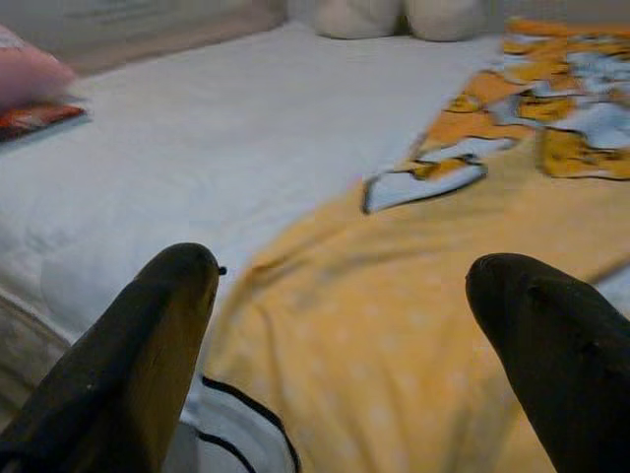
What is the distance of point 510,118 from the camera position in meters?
0.548

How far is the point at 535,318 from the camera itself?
0.076 m

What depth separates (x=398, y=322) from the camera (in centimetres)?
26.8

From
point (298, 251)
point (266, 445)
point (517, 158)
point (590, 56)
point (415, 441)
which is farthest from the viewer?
point (590, 56)

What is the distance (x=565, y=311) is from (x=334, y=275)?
242 millimetres

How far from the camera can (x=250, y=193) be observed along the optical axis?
1.502 ft

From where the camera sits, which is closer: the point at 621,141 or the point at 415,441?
the point at 415,441

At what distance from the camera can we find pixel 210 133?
2.033ft

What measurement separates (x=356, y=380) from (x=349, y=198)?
0.570 feet

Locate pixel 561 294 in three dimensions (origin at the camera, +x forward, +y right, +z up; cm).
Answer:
(7.3, 4.6, -1.1)

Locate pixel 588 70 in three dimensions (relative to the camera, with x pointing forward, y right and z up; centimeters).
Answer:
(73.4, 50.9, 29.9)

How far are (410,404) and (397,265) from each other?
0.108 m

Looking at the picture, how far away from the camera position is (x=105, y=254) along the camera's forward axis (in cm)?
40.9

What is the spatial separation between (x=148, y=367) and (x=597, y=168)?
0.494 meters

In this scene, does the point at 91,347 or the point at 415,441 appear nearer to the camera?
the point at 91,347

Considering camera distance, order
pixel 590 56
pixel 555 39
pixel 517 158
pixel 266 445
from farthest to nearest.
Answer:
pixel 555 39, pixel 590 56, pixel 517 158, pixel 266 445

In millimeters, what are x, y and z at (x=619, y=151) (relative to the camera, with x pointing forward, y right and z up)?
(453, 351, 92)

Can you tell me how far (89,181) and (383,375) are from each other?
1.495ft

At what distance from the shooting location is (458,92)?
0.682 meters

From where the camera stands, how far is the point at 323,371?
26.1cm

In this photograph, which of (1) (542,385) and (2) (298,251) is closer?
(1) (542,385)

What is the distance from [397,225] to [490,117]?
32.1 cm

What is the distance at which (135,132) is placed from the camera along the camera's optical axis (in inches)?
25.33
